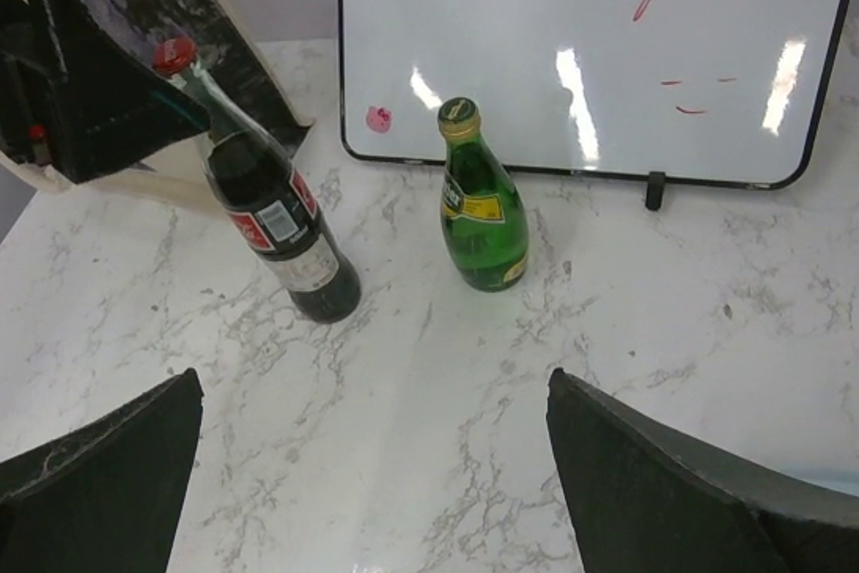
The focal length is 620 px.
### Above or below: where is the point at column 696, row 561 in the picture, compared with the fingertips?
below

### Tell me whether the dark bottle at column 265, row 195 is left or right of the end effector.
left

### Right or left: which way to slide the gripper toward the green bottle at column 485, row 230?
right

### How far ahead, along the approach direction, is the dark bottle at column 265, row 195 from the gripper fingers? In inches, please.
10 inches

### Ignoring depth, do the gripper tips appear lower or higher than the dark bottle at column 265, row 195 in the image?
lower

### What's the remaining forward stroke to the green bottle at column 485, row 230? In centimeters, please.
27 centimeters

